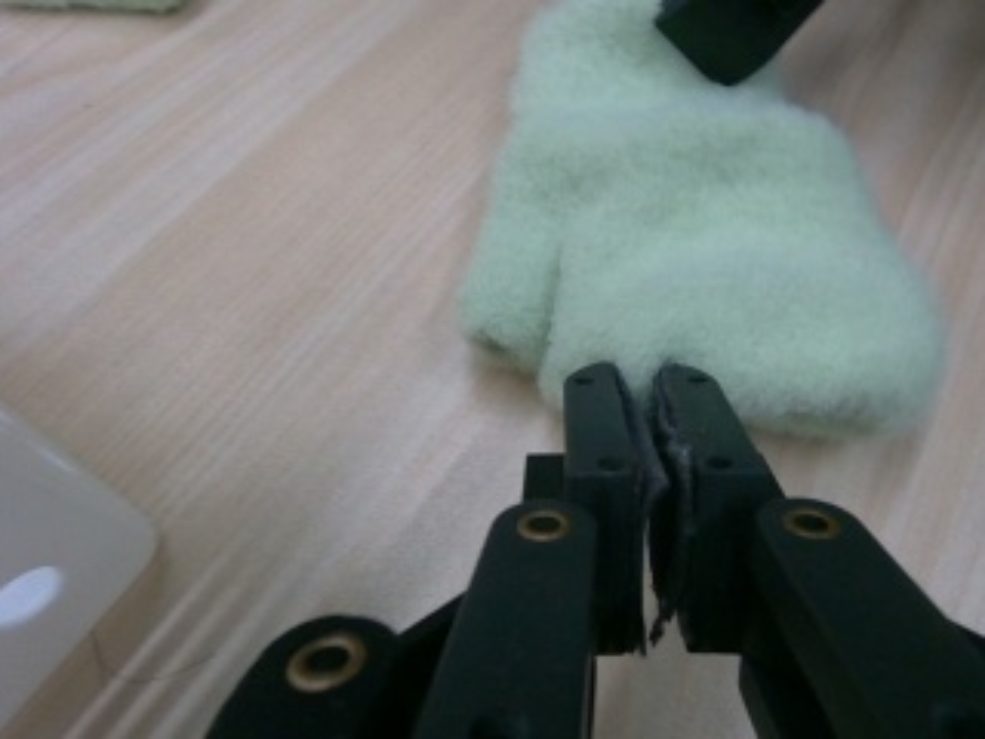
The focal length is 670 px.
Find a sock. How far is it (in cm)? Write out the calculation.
Position in the image: (687, 241)
Edges: (494, 187), (891, 237)
Size in the image = √((891 − 494)² + (237 − 187)²) = 400 px
Physical size ≈ 7.7 cm
Distance = focal length × physical size / size in the image = 670 × 7.7 / 400 = 12.9 cm
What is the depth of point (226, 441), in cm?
12.4
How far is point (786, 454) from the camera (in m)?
0.12
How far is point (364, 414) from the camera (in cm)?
12.7
